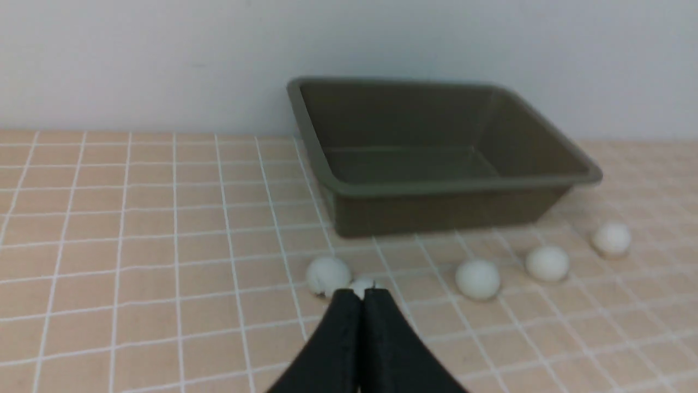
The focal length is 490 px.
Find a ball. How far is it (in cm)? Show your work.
Pixel: (478, 281)
Edges: (456, 284), (499, 276)
Size in pixels = sqrt((499 - 456)^2 + (284 - 276)^2) = 44 px
Actual size: about 3.8 cm
Depth = focal length * actual size / size in pixels = 490 * 3.8 / 44 = 42.3 cm
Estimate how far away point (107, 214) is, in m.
0.475
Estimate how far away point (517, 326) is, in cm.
44.5
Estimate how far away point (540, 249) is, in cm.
48.5
